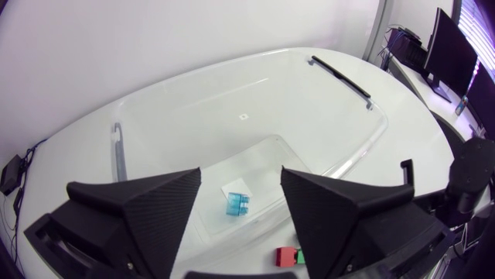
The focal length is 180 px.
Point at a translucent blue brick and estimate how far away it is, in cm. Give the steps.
Location: (237, 200)
Opposite edges: (227, 203), (246, 205)
Apparent span = sqrt((246 - 227)^2 + (205 - 203)^2) = 19 px
Real span: about 2.8 cm
Distance = focal length * real span / apparent span = 180 * 2.8 / 19 = 26.5 cm
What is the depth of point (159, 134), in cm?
21.8
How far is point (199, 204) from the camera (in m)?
0.266
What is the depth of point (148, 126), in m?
0.202
